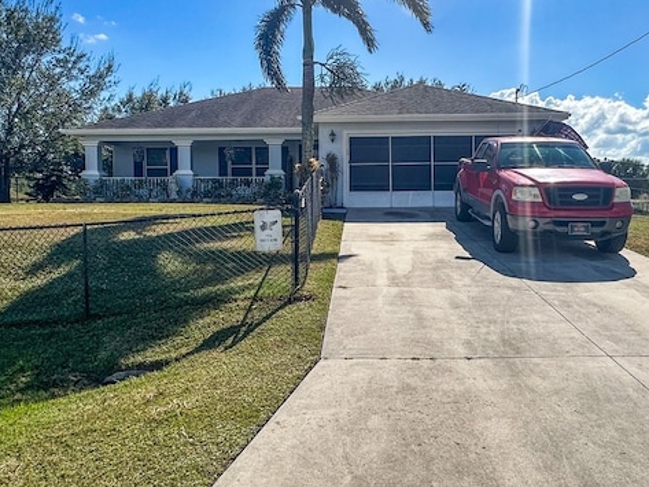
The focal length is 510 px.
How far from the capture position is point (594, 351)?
14.4 ft

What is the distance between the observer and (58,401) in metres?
4.08

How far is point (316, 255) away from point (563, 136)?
9.66m

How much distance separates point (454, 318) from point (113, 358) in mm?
3362

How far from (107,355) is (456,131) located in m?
12.8

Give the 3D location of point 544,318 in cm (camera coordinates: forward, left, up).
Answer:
(526, -227, -78)

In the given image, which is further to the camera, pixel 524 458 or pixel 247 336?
pixel 247 336

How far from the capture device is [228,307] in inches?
238

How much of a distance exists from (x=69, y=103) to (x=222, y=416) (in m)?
29.2

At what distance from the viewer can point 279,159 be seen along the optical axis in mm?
19043

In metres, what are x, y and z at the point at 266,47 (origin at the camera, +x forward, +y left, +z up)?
(13.48, 1.53, 5.25)

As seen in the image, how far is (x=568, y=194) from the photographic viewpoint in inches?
298

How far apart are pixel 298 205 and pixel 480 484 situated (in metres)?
4.03

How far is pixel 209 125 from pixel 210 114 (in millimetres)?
1532

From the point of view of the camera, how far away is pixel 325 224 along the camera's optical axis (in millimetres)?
12334

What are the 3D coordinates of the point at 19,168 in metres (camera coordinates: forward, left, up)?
(26.51, 15.41, 3.87)

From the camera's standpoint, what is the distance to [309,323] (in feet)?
17.3

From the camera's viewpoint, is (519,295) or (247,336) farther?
(519,295)

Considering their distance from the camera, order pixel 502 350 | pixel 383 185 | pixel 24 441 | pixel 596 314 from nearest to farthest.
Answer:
pixel 24 441 → pixel 502 350 → pixel 596 314 → pixel 383 185

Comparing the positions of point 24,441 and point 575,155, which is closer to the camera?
point 24,441

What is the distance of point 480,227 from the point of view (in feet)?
36.9

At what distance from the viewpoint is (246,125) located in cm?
1903

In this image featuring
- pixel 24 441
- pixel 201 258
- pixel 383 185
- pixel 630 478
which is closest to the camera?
pixel 630 478
